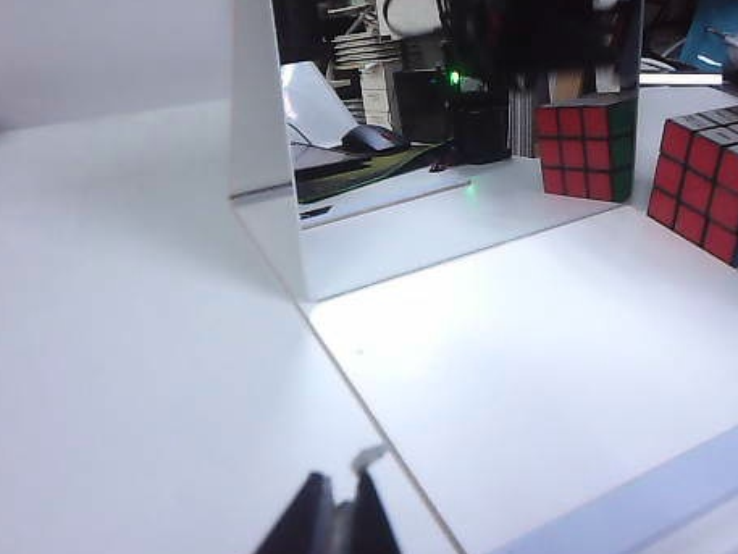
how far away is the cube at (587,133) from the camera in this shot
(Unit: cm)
about 39 centimetres
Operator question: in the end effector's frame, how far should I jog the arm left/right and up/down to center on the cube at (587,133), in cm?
10 centimetres right and 7 centimetres down
